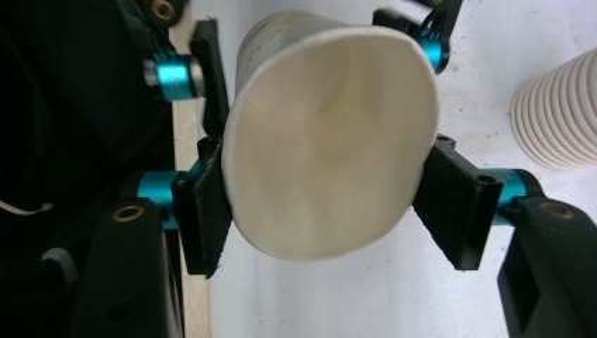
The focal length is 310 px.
the surface at <66, 157> z distance from camera	28 centimetres
the surface at <482, 62> vs the surface at <309, 120> farther	the surface at <482, 62>
Euclidean the cup at <327, 141>–the surface at <407, 16>	6 centimetres
the cup at <327, 141> observed depth	14 centimetres
